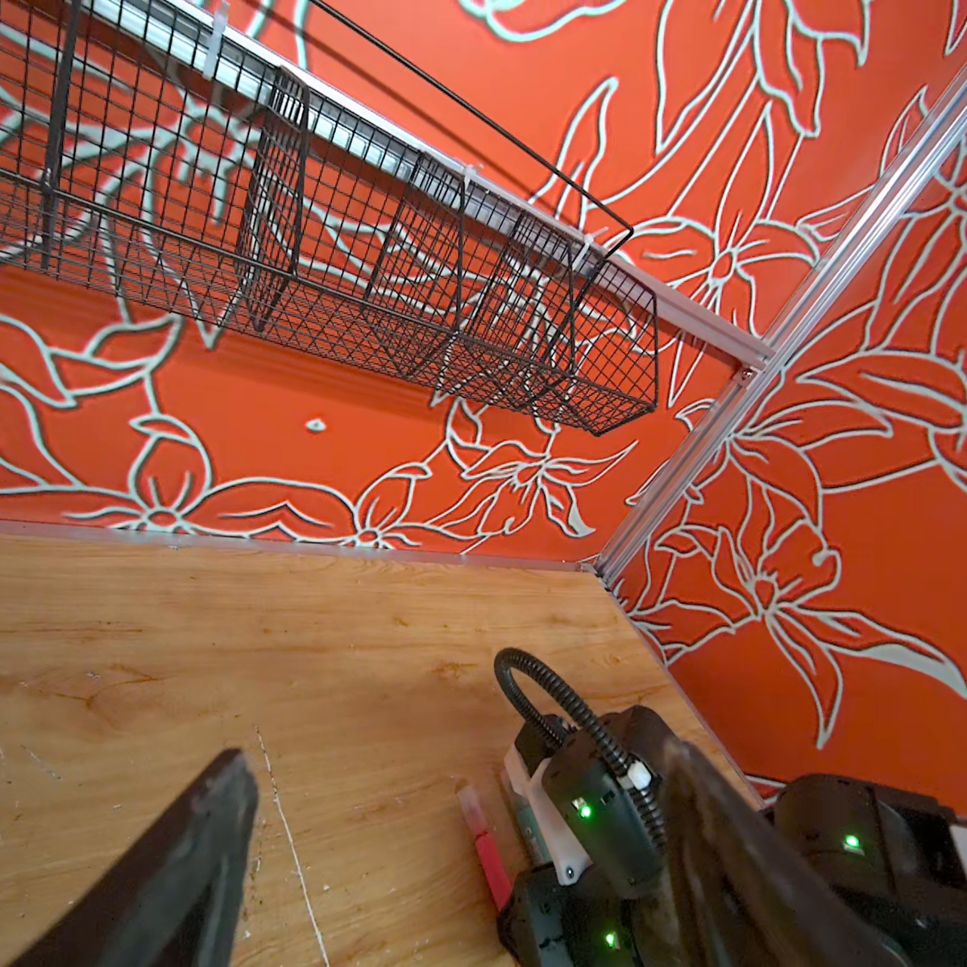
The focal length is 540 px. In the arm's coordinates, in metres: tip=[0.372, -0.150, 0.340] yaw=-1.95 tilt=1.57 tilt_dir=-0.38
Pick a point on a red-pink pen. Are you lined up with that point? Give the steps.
Red-pink pen: at (497, 877)
Where the gripper would land if lowered straight down: below the image
Error right in the image ~ 0.198 m
Error up in the image ~ 0.177 m
Image right, in the arm's axes = (cos(yaw), sin(yaw)) = (cos(-1.95), sin(-1.95)) = (-0.370, -0.929)
Image up, in the arm's axes = (-sin(yaw), cos(yaw)) = (0.929, -0.370)
Move = error right * image right + error up * image up = 0.198 * (-0.370, -0.929) + 0.177 * (0.929, -0.370) = (0.091, -0.249) m
New position = tip + move = (0.372, -0.150) + (0.091, -0.249) = (0.463, -0.399) m
Distance to move = sqrt(0.091**2 + (-0.249)**2) = 0.265 m
Lined up (within 0.02 m)? 0.265 >= 0.02, so no
